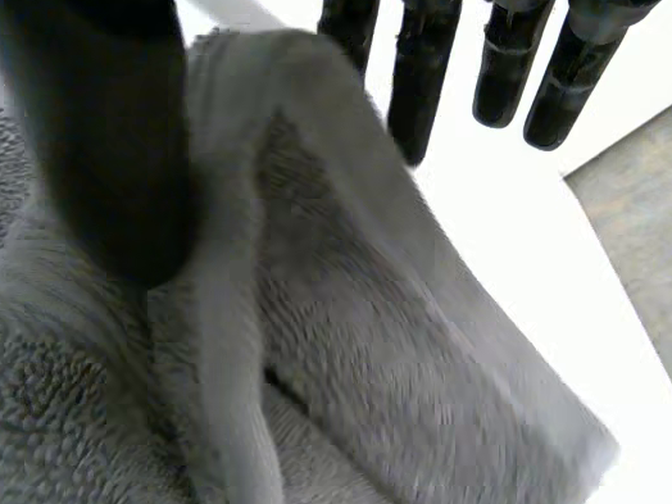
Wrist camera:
Prompt: Tell me the distance between the camera and the surface at [630, 196].
Response: Around 76.1 cm

Prompt: what is distance of the surface at [670, 357] to the camera
Response: Around 62.5 cm

Prompt: Tell me the distance from the viewpoint to the surface at [589, 367].
Response: Around 45.6 cm

